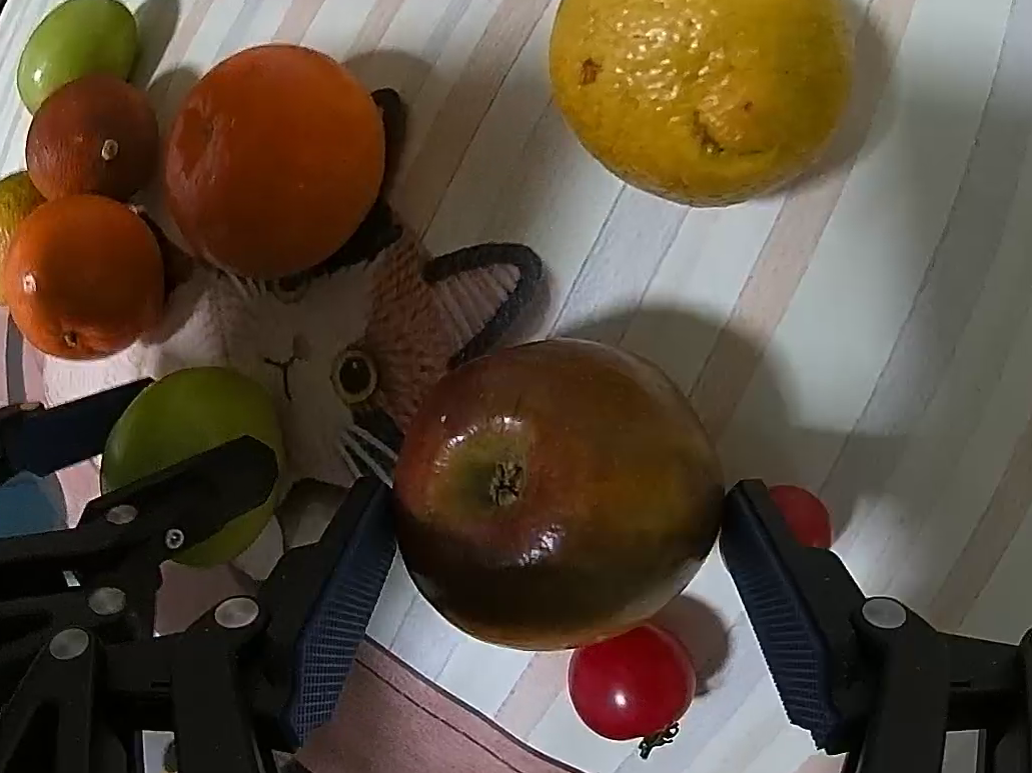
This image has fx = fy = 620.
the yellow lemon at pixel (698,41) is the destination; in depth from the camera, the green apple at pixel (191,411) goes closer
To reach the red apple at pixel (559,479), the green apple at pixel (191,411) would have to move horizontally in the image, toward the right.
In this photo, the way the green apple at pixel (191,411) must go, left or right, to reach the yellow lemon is right.
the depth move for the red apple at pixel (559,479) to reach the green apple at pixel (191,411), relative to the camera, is farther
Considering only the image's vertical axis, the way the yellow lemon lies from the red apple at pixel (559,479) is up.
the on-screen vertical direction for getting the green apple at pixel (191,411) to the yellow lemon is up
